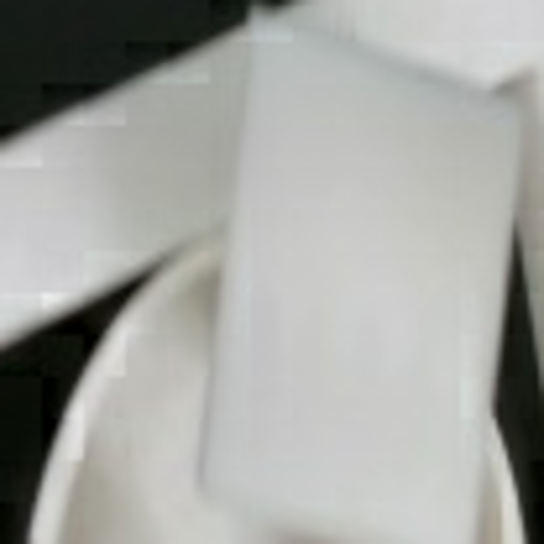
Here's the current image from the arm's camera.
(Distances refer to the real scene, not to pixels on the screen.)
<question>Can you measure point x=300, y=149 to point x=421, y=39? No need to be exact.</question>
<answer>0.05 m</answer>
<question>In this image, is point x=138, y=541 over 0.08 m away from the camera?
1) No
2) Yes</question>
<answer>2) Yes</answer>
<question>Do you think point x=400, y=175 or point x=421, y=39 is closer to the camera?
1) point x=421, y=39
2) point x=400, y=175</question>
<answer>2) point x=400, y=175</answer>
